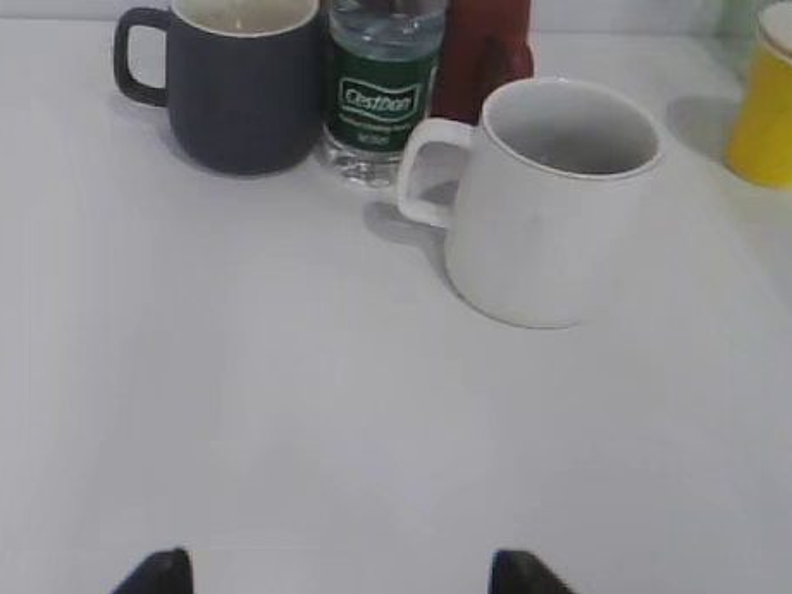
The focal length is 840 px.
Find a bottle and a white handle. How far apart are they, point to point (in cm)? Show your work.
Bottle: at (383, 42), depth ≈ 42.2 cm
White handle: at (436, 129), depth ≈ 39.6 cm
Offset in the image plane ≈ 5.6 cm
Depth offset = 42.2 - 39.6 = 2.6 cm
Straight-line distance = sqrt(offset in the image plane^2 + depth offset^2) = sqrt(5.6^2 + 2.6^2) = 6.2 cm
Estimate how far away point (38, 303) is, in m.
0.407
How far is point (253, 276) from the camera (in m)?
0.429
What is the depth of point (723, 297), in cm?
43.9
